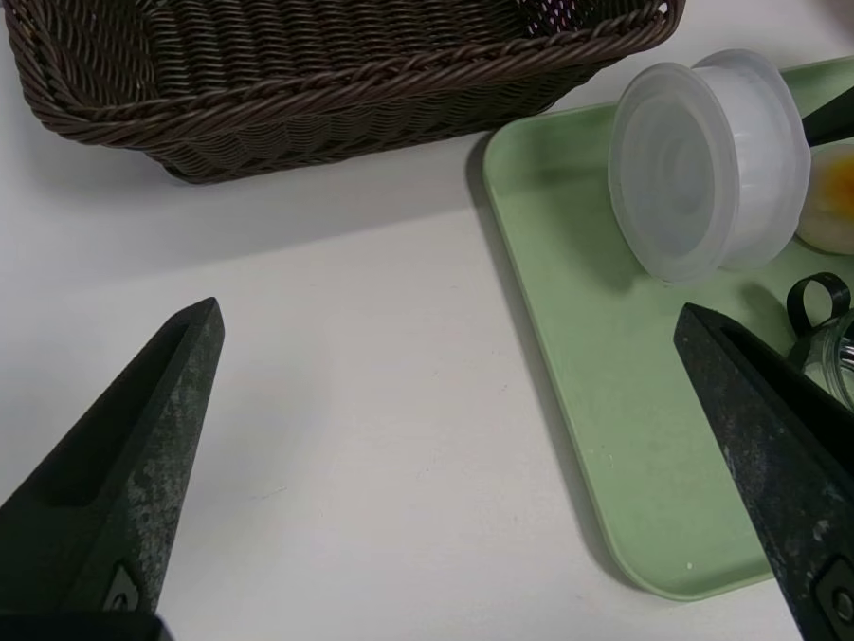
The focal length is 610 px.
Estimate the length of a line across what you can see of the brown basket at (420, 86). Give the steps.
True size ≈ 26.3 cm
Opposite edges: (23, 87), (572, 87)
Size in the image = 572 − 23 = 549 px
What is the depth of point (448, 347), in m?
0.326
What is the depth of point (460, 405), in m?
0.315
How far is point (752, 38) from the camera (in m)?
0.402
